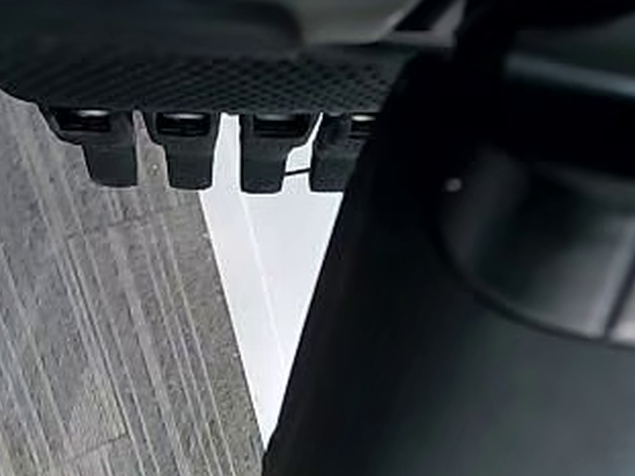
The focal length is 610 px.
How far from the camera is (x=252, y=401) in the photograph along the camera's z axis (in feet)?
2.30

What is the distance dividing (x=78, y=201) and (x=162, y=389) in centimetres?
22.0

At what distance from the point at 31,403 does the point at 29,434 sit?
3.0 cm

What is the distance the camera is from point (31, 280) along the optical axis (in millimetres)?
556

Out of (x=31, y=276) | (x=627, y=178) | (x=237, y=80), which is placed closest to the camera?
(x=627, y=178)

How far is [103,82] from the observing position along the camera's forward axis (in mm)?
78

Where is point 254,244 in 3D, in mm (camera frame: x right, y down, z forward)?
(-63, 6, 593)

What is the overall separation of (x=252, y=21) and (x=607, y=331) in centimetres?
3.6

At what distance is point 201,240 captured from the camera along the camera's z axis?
0.67 meters

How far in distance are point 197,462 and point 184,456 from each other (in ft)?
0.06

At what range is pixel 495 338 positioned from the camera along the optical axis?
1.44 inches

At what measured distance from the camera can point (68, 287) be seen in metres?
0.58

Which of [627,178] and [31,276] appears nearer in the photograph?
[627,178]

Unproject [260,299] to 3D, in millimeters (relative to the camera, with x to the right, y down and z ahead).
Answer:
(-59, 63, 613)

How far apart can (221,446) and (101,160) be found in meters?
0.59

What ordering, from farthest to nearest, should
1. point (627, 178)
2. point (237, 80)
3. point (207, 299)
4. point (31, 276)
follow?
point (207, 299), point (31, 276), point (237, 80), point (627, 178)

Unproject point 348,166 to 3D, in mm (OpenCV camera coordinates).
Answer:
(6, -15, 136)

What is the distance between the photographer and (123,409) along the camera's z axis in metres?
0.61

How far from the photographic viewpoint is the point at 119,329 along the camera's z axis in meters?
0.61

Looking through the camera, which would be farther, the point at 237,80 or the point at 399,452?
the point at 237,80

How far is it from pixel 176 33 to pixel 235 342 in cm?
65.5

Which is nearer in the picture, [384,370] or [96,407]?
[384,370]

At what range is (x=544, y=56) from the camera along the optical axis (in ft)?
0.14
